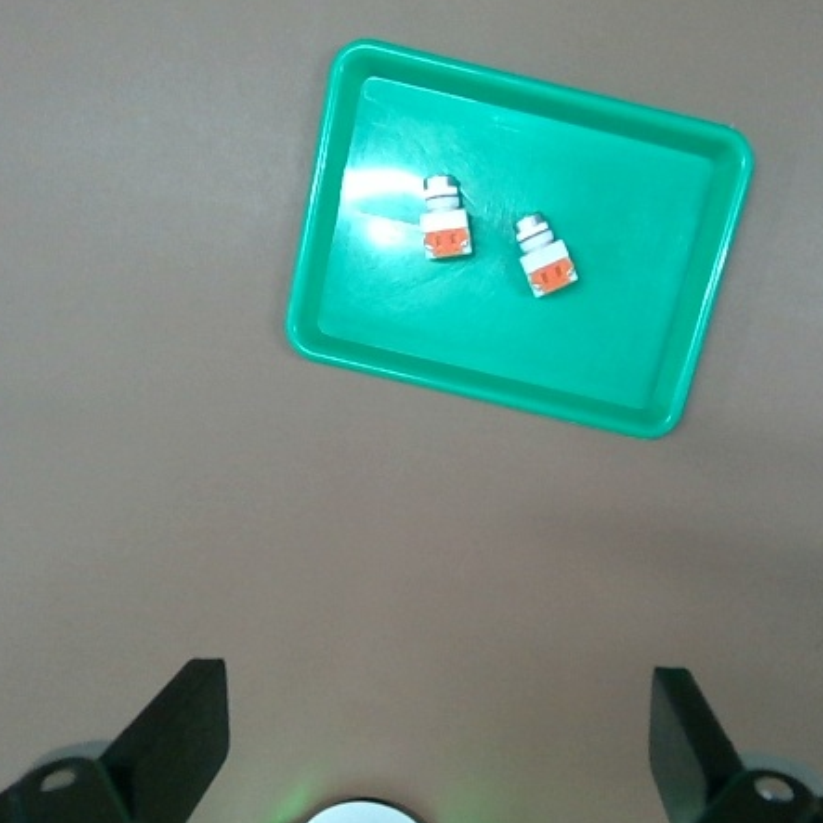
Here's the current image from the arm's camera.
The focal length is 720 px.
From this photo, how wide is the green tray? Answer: 0.338 m
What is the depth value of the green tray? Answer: 0.614 m
